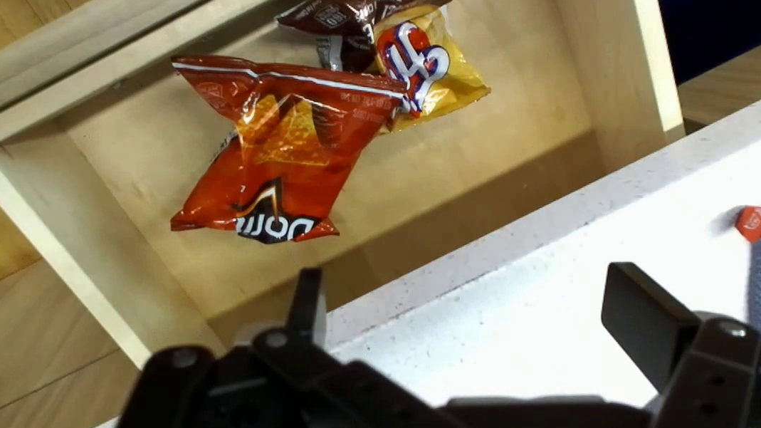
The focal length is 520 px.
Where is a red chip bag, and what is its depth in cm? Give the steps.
Position in the image: (310, 112)
Edge pixels: (268, 242), (289, 65)
Size in the image = sqrt((289 - 268)**2 + (242 - 65)**2) = 178 px
Actual size ~ 11.0 cm
Distance from the camera = focal length * actual size / size in the image = 520 * 11.0 / 178 = 32.1 cm
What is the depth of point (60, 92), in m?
0.262
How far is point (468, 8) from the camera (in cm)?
35.6
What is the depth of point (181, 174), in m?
0.380
